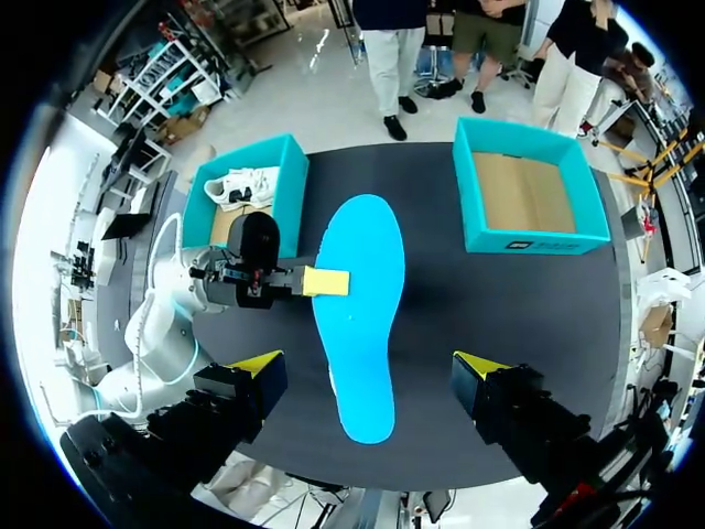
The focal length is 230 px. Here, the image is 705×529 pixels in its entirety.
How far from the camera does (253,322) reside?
566 millimetres

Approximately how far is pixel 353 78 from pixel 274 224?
2329mm

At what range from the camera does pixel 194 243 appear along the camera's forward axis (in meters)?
0.573

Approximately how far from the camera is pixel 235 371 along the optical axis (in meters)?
0.072

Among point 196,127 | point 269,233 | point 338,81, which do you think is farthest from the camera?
point 196,127

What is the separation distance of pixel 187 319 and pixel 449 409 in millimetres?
553

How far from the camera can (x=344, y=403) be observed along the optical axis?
0.672ft

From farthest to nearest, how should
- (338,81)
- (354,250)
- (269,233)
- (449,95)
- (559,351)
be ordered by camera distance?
(338,81), (449,95), (559,351), (269,233), (354,250)

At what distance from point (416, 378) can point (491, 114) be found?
6.603 feet

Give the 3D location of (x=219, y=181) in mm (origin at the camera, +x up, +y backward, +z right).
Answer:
(269, -550, -450)

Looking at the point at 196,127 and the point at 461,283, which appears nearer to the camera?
the point at 461,283

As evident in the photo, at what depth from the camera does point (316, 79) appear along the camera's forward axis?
178.1cm

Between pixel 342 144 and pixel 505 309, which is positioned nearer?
pixel 505 309

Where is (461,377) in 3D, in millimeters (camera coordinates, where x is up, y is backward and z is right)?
(-51, -98, 44)

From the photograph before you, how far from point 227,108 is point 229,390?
3385 mm

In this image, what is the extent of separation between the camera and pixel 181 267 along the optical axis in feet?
0.737

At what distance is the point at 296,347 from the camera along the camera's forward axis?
534 millimetres

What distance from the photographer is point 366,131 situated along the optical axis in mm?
1525

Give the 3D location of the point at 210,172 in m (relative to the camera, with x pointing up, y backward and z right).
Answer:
(0.323, -0.576, -0.520)

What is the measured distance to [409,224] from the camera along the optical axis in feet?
1.773

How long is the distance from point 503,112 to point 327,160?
1.795 m

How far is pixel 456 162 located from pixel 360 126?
4.444 ft

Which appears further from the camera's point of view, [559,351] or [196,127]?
[196,127]
